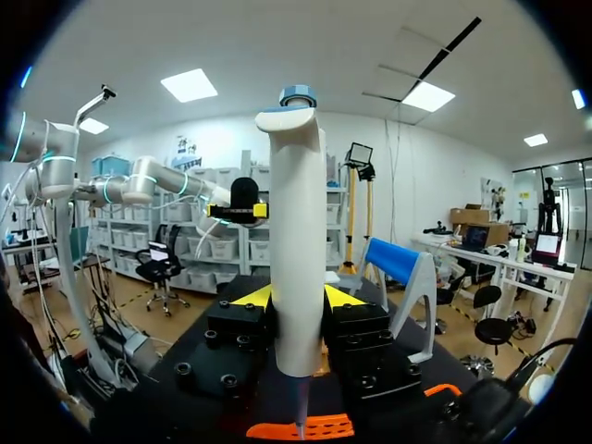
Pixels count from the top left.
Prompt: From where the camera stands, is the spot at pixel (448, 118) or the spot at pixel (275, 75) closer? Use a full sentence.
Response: Weighing the spot at pixel (448, 118) against the spot at pixel (275, 75) for camera distance, the nearer is the spot at pixel (275, 75).

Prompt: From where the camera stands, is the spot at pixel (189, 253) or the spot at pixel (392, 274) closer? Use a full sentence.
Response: Weighing the spot at pixel (189, 253) against the spot at pixel (392, 274) for camera distance, the nearer is the spot at pixel (392, 274).

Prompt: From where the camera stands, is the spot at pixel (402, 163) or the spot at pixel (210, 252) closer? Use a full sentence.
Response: Weighing the spot at pixel (402, 163) against the spot at pixel (210, 252) for camera distance, the nearer is the spot at pixel (210, 252).

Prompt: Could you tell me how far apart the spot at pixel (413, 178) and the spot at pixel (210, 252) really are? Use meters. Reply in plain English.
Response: Straight-line distance, the spot at pixel (413, 178) to the spot at pixel (210, 252): 3.11 m.

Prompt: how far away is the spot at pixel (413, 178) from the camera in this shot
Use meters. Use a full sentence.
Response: The spot at pixel (413, 178) appears at a camera distance of 2.70 m.

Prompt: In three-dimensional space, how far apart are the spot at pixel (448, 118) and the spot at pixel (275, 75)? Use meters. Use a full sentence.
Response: From the spot at pixel (448, 118) to the spot at pixel (275, 75) it is 2.70 m.

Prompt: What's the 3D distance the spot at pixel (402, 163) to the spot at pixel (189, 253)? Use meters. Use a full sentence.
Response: The 3D distance between the spot at pixel (402, 163) and the spot at pixel (189, 253) comes to 3.34 m.

